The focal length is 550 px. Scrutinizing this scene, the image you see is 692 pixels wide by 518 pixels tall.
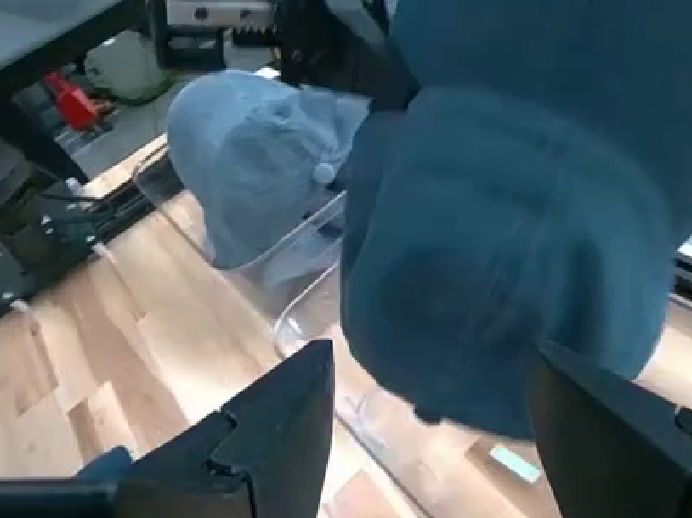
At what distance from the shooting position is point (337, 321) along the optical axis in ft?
1.52

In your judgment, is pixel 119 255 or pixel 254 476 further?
pixel 119 255

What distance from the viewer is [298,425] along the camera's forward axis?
76 mm

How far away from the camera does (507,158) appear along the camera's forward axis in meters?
0.19

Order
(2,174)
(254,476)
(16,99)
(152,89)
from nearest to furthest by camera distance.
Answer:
(254,476)
(2,174)
(16,99)
(152,89)

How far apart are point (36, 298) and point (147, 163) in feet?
0.77

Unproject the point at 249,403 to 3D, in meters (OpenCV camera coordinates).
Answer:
(-0.013, 0.020, 0.077)

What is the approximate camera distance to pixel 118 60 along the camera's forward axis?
3360 millimetres

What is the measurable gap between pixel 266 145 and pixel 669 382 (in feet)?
1.09

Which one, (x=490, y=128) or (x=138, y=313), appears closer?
(x=490, y=128)

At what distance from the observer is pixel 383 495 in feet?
1.14

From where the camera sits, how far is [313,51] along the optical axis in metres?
0.25

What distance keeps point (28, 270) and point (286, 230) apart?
38.3 centimetres

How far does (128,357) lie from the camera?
0.53m

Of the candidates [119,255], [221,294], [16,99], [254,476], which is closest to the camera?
[254,476]

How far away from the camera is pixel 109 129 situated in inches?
134.59

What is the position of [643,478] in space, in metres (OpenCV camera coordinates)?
(0.036, 0.027, 0.063)

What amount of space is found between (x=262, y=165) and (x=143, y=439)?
241 millimetres

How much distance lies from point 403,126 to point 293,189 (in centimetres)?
22.9

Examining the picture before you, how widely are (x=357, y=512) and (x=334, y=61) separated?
0.27 metres

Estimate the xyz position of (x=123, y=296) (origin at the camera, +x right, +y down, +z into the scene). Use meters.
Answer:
(-0.237, 0.040, 0.605)

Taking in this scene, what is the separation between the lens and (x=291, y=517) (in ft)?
0.24

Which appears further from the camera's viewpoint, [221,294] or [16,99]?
[16,99]
